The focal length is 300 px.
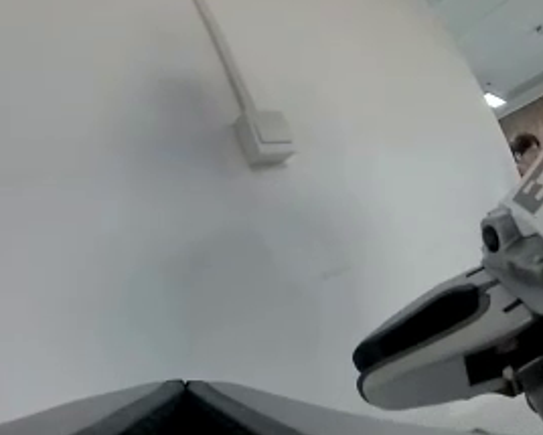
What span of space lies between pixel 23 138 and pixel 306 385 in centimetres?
57.7

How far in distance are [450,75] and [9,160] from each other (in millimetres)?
1890

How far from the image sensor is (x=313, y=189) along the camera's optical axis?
0.603 m

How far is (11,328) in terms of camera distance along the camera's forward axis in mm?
258

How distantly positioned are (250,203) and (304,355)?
0.267 m

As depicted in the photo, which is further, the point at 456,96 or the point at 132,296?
the point at 456,96

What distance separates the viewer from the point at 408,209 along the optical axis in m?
0.798

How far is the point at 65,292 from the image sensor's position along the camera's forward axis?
30.8 centimetres

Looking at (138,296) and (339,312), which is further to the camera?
(339,312)

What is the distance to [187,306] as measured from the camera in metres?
0.395

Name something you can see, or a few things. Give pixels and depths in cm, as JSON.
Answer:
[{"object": "small box", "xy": [266, 142], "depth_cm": 50.4}]

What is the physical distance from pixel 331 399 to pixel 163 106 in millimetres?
576

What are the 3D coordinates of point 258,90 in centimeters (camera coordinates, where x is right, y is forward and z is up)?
(-1.9, 60.3, 25.8)

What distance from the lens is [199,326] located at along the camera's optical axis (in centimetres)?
39.8

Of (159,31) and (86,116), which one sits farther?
(159,31)

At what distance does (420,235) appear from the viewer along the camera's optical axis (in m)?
0.801

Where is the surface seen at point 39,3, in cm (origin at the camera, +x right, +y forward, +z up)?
(-38.8, 38.5, 40.5)

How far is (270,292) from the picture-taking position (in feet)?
1.579
